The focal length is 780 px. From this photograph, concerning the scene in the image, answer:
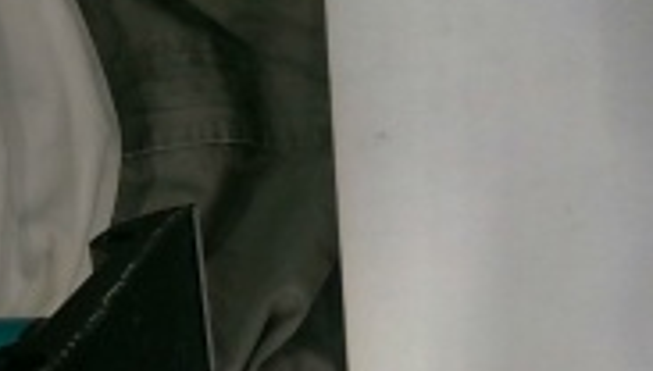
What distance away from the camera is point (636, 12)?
254 mm

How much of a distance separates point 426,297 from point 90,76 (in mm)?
160

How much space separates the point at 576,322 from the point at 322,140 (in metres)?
0.143

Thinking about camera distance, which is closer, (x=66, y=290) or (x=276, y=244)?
(x=66, y=290)

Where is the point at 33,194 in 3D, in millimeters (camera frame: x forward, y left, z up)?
(302, 107, -4)

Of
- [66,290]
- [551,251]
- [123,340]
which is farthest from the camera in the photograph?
[66,290]

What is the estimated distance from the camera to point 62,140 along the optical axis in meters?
0.310

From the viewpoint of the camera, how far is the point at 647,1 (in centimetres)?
25.4

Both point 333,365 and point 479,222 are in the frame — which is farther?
point 333,365

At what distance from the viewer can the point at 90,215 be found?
316 millimetres

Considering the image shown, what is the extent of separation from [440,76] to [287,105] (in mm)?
105

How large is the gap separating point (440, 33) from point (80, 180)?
0.151m

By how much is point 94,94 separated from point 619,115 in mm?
200

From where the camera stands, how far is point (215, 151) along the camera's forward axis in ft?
1.127

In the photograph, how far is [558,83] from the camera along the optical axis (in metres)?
0.258

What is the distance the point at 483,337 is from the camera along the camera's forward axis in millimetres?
258

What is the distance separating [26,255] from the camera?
0.978ft

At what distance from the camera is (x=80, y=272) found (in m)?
0.310

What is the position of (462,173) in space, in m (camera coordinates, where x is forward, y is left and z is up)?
(0.262, -0.047, 0.004)

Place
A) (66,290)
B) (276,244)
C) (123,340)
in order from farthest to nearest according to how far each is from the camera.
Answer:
1. (276,244)
2. (66,290)
3. (123,340)

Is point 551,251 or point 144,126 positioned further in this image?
point 144,126

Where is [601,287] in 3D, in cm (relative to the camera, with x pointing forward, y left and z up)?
(25.3, -9.3, -3.4)

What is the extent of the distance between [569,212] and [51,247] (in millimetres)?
192
